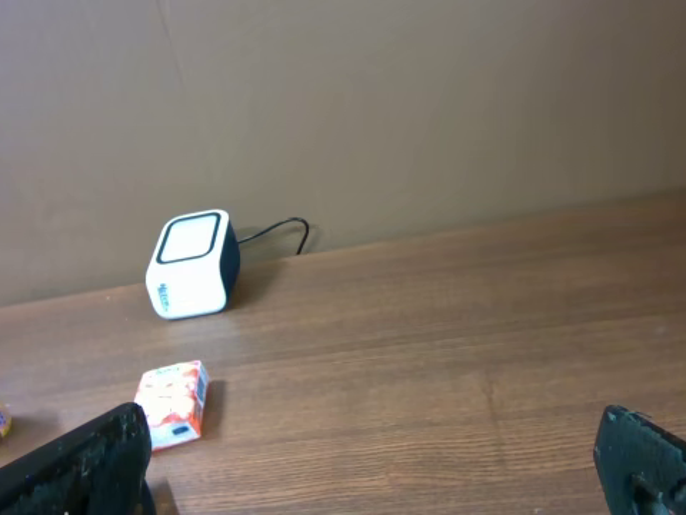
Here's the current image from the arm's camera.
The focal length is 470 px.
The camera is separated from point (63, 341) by 58 cm.
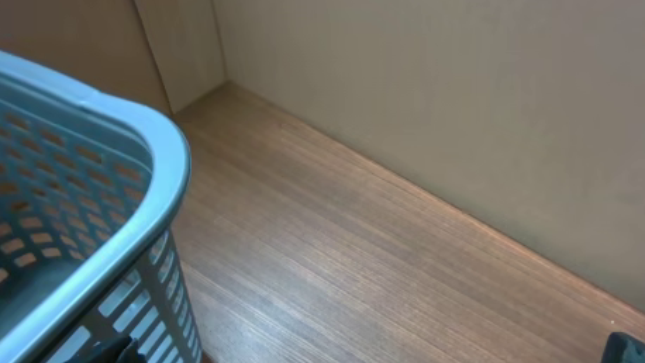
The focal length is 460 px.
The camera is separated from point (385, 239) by 56 cm.
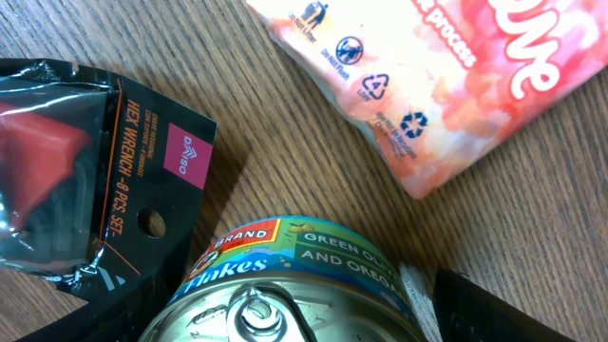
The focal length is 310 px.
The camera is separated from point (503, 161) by 8 cm.
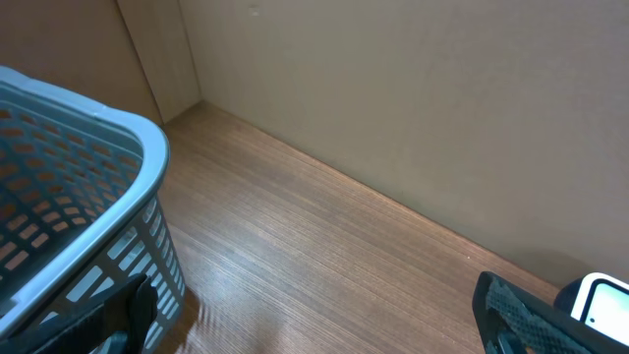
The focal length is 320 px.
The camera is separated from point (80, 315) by 7 cm.
